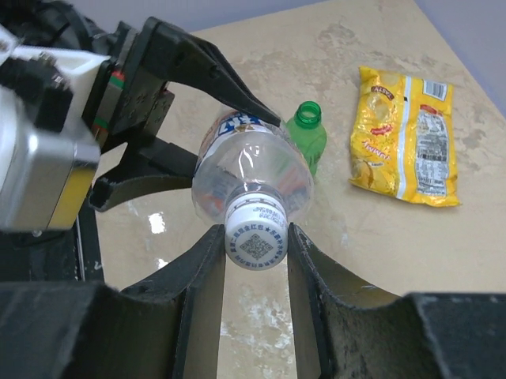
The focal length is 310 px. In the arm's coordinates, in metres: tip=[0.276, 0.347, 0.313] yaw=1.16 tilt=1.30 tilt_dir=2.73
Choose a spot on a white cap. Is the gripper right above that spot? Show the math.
White cap: pixel (255, 219)
Where the gripper would land: (256, 231)
Offset right in the image ≈ -0.001 m
Offset up in the image ≈ 0.002 m
Image right, in the arm's axes = (cos(yaw), sin(yaw)) = (cos(1.16), sin(1.16)) = (0.399, 0.917)
Image up, in the arm's axes = (-sin(yaw), cos(yaw)) = (-0.917, 0.399)
Move = offset right * image right + offset up * image up = -0.001 * (0.399, 0.917) + 0.002 * (-0.917, 0.399) = (-0.002, 0.000) m
New position = tip + move = (0.276, 0.347) + (-0.002, 0.000) = (0.274, 0.347) m
Length of the move = sqrt((-0.002)^2 + 0.000^2) = 0.002 m
Lined up (within 0.02 m)? 0.002 < 0.02, so yes
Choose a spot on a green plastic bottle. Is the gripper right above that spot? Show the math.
Green plastic bottle: pixel (308, 134)
Where the gripper would land: (256, 231)
Offset right in the image ≈ 0.063 m
Offset up in the image ≈ 0.174 m
Image right, in the arm's axes = (cos(yaw), sin(yaw)) = (cos(1.16), sin(1.16)) = (0.399, 0.917)
Image up, in the arm's axes = (-sin(yaw), cos(yaw)) = (-0.917, 0.399)
Move = offset right * image right + offset up * image up = 0.063 * (0.399, 0.917) + 0.174 * (-0.917, 0.399) = (-0.134, 0.127) m
New position = tip + move = (0.276, 0.347) + (-0.134, 0.127) = (0.142, 0.474) m
Length of the move = sqrt((-0.134)^2 + 0.127^2) = 0.185 m
Lined up (within 0.02 m)? 0.185 >= 0.02, so no
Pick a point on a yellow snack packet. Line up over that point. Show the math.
Yellow snack packet: pixel (403, 148)
Where the gripper would land: (256, 231)
Offset right in the image ≈ 0.236 m
Offset up in the image ≈ 0.227 m
Image right, in the arm's axes = (cos(yaw), sin(yaw)) = (cos(1.16), sin(1.16)) = (0.399, 0.917)
Image up, in the arm's axes = (-sin(yaw), cos(yaw)) = (-0.917, 0.399)
Move = offset right * image right + offset up * image up = 0.236 * (0.399, 0.917) + 0.227 * (-0.917, 0.399) = (-0.114, 0.307) m
New position = tip + move = (0.276, 0.347) + (-0.114, 0.307) = (0.162, 0.654) m
Length of the move = sqrt((-0.114)^2 + 0.307^2) = 0.327 m
Lined up before the move (within 0.02 m)? 0.327 >= 0.02, so no
